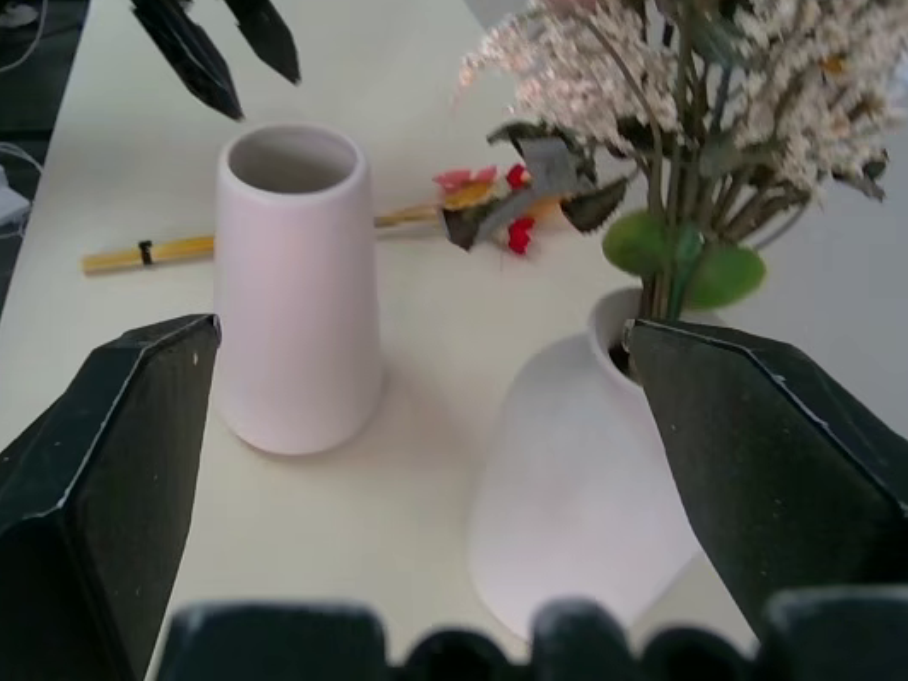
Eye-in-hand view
Looking at this photo, what's the depth of the cone vase located at (297,297)? Round it.
Answer: 25 centimeters.
Whats the length of the cone vase located at (297,297)
Round it.
Answer: 15 centimeters.
the cone vase located at (297,297) how wide
Round it.
Answer: 6 centimeters.
